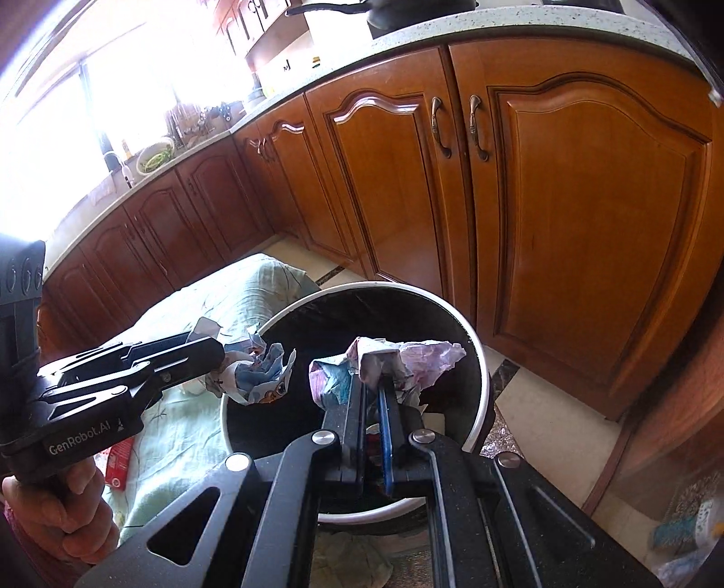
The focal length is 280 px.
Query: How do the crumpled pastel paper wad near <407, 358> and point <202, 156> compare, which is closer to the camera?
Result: The crumpled pastel paper wad near <407, 358>
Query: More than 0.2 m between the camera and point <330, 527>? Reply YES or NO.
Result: NO
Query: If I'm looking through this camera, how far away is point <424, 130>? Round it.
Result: 0.42 m
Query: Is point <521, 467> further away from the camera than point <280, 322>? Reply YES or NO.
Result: NO
